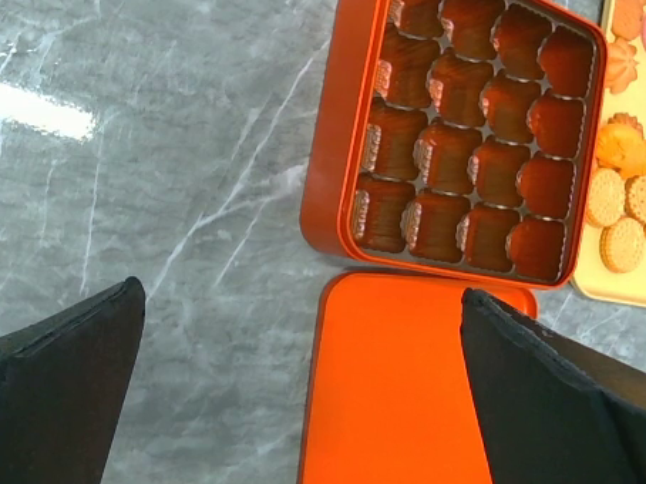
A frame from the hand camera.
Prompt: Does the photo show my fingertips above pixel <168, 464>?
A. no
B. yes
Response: B. yes

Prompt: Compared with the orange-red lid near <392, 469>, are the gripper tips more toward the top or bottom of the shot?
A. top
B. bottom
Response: A. top

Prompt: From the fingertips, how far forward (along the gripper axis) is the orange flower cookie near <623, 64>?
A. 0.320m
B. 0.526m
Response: A. 0.320m

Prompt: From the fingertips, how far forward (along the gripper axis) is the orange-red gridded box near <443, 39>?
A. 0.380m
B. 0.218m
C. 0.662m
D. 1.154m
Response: B. 0.218m

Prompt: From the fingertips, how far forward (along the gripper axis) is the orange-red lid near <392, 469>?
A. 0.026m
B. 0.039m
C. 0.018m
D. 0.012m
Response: B. 0.039m

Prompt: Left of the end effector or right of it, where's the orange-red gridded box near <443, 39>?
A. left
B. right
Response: B. right

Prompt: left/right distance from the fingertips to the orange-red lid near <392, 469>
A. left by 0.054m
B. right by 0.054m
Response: B. right by 0.054m

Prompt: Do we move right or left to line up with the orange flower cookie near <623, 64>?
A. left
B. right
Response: B. right

